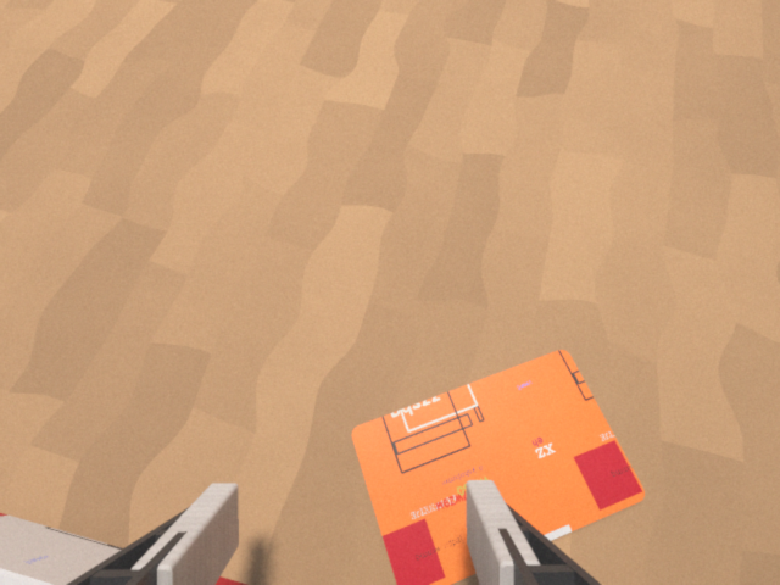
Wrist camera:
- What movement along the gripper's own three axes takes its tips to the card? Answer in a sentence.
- The card is 4.9 cm to the right, 0.6 cm up and 3.5 cm forward.
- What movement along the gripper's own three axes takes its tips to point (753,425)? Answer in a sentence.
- Point (753,425) is 13.7 cm to the right, 1.1 cm up and 3.6 cm forward.
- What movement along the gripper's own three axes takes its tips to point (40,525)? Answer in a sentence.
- Point (40,525) is 10.4 cm to the left, 1.8 cm down and 2.7 cm forward.
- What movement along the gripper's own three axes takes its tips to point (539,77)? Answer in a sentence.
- Point (539,77) is 8.7 cm to the right, 17.0 cm up and 10.3 cm forward.
